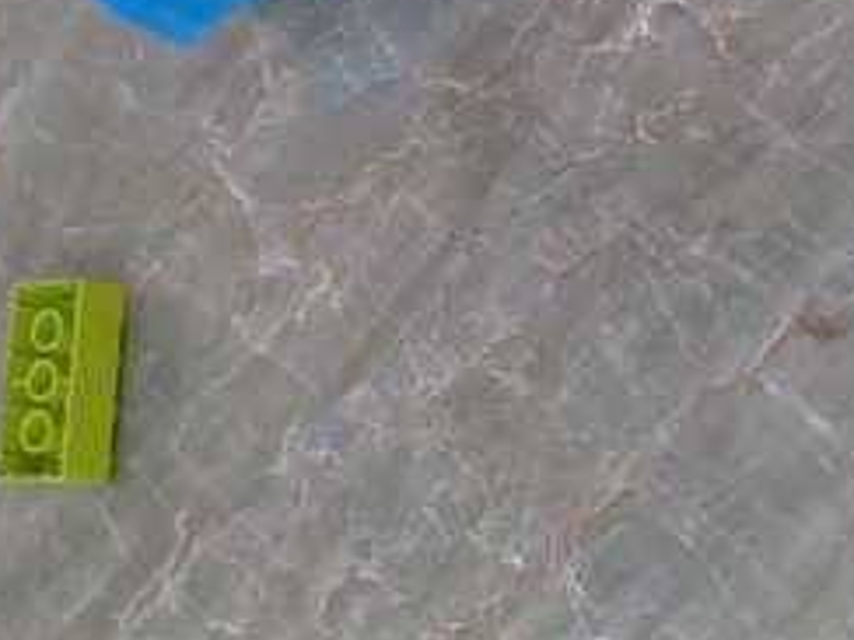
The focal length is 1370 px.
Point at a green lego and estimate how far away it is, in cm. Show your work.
Pixel: (64, 340)
Edges: (52, 481), (69, 282)
Apparent size = √((69 − 52)² + (481 − 282)²) = 200 px
True size ≈ 6.3 cm
Distance from the camera = focal length × true size ÷ apparent size = 1370 × 6.3 ÷ 200 = 43.2 cm
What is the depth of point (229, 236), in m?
0.436
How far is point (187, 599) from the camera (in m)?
0.412
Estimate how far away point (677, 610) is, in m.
0.338
